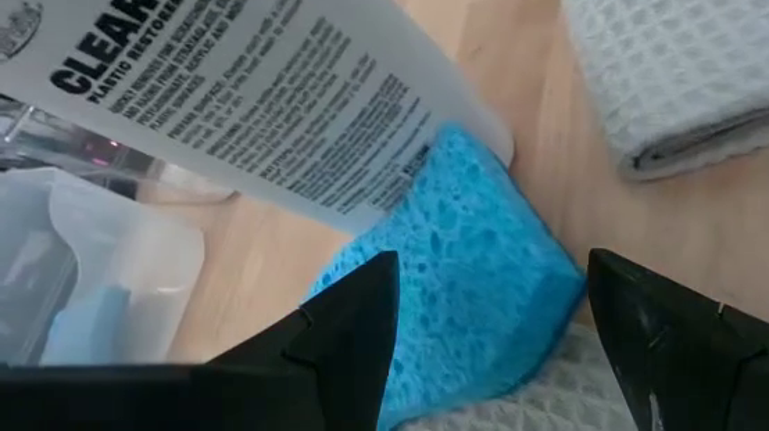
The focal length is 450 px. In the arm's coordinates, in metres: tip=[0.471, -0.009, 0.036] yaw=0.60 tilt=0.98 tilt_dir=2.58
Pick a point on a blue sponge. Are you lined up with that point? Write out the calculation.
Blue sponge: at (458, 277)
Spot straight below the gripper: (506, 275)
Gap right in the picture ≈ -0.015 m
Gap up in the picture ≈ 0.003 m
Picture right, in the arm's axes = (cos(yaw), sin(yaw)) = (cos(0.60), sin(0.60)) = (0.825, 0.565)
Picture up, in the arm's axes = (-sin(yaw), cos(yaw)) = (-0.565, 0.825)
Move = gap right · picture right + gap up · picture up = -0.015 · (0.825, 0.565) + 0.003 · (-0.565, 0.825) = (-0.014, -0.006) m
Target = tip + move = (0.471, -0.009) + (-0.014, -0.006) = (0.457, -0.015) m
Distance to move = √((-0.014)² + (-0.006)²) = 0.015 m
Lined up (within 0.02 m)? 0.015 < 0.02, so yes
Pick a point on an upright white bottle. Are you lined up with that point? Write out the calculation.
Upright white bottle: at (250, 85)
Spot straight below the gripper: (506, 275)
Gap right in the picture ≈ -0.031 m
Gap up in the picture ≈ 0.031 m
Picture right, in the arm's axes = (cos(yaw), sin(yaw)) = (cos(0.60), sin(0.60)) = (0.825, 0.565)
Picture up, in the arm's axes = (-sin(yaw), cos(yaw)) = (-0.565, 0.825)
Move = gap right · picture right + gap up · picture up = -0.031 · (0.825, 0.565) + 0.031 · (-0.565, 0.825) = (-0.043, 0.008) m
Target = tip + move = (0.471, -0.009) + (-0.043, 0.008) = (0.428, -0.001) m
Distance to move = √((-0.043)² + 0.008²) = 0.044 m
Lined up (within 0.02 m)? 0.044 ≥ 0.02, so no
